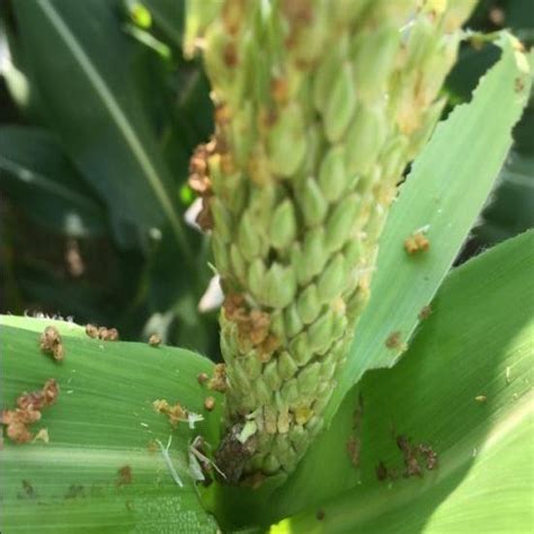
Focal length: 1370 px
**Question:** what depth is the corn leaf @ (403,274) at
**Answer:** Roughly 33.8 cm.

